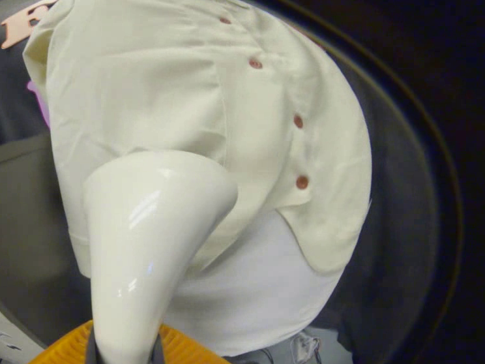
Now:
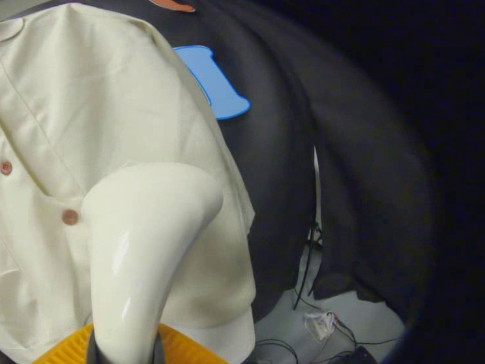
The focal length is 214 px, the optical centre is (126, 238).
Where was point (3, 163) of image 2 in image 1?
[252, 62]
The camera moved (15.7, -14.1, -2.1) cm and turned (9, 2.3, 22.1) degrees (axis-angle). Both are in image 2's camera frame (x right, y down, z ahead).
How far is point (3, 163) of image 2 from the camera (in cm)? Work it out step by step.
Same point in image 1: (252, 62)
Lens distortion: too large to triangulate
Depth ≈ 16.7 cm
